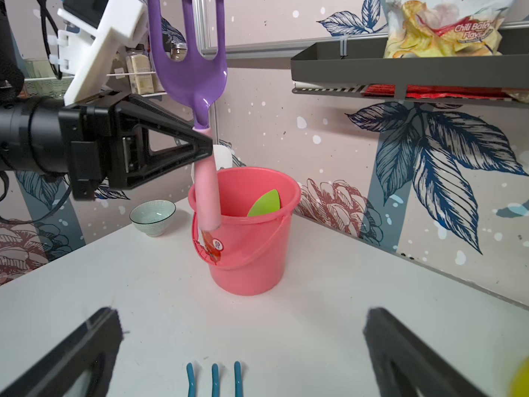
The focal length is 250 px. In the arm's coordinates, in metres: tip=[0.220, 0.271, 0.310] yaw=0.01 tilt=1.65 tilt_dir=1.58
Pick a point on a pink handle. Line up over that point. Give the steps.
Pink handle: at (205, 168)
Going straight down, the gripper lands: below the picture
Offset right in the picture: about -0.036 m
Offset up in the picture: about 0.157 m
Picture right, in the arm's axes = (cos(yaw), sin(yaw)) = (cos(0.01), sin(0.01)) = (1.000, 0.010)
Picture up, in the arm's axes = (-sin(yaw), cos(yaw)) = (-0.010, 1.000)
Move = offset right * picture right + offset up * picture up = -0.036 * (1.000, 0.010) + 0.157 * (-0.010, 1.000) = (-0.038, 0.157) m
Goal = tip + move = (0.220, 0.271) + (-0.038, 0.157) = (0.182, 0.428) m
Length of the move = sqrt((-0.038)^2 + 0.157^2) = 0.162 m
Lined up before moving (within 0.02 m)? 0.162 >= 0.02, so no
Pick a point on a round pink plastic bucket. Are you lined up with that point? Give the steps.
Round pink plastic bucket: at (253, 240)
Going straight down, the gripper lands: below the picture
Offset right in the picture: about 0.016 m
Offset up in the picture: about 0.272 m
Picture right, in the arm's axes = (cos(yaw), sin(yaw)) = (cos(0.01), sin(0.01)) = (1.000, 0.010)
Picture up, in the arm's axes = (-sin(yaw), cos(yaw)) = (-0.010, 1.000)
Move = offset right * picture right + offset up * picture up = 0.016 * (1.000, 0.010) + 0.272 * (-0.010, 1.000) = (0.013, 0.272) m
Goal = tip + move = (0.220, 0.271) + (0.013, 0.272) = (0.233, 0.543) m
Length of the move = sqrt(0.013^2 + 0.272^2) = 0.272 m
Lined up (within 0.02 m)? 0.272 >= 0.02, so no
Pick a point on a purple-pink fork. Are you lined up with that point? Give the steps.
Purple-pink fork: at (193, 78)
Going straight down, the gripper lands: below the picture
Offset right in the picture: about -0.044 m
Offset up in the picture: about 0.164 m
Picture right, in the arm's axes = (cos(yaw), sin(yaw)) = (cos(0.01), sin(0.01)) = (1.000, 0.010)
Picture up, in the arm's axes = (-sin(yaw), cos(yaw)) = (-0.010, 1.000)
Move = offset right * picture right + offset up * picture up = -0.044 * (1.000, 0.010) + 0.164 * (-0.010, 1.000) = (-0.046, 0.164) m
Goal = tip + move = (0.220, 0.271) + (-0.046, 0.164) = (0.174, 0.435) m
Length of the move = sqrt((-0.046)^2 + 0.164^2) = 0.170 m
Lined up (within 0.02 m)? 0.170 >= 0.02, so no
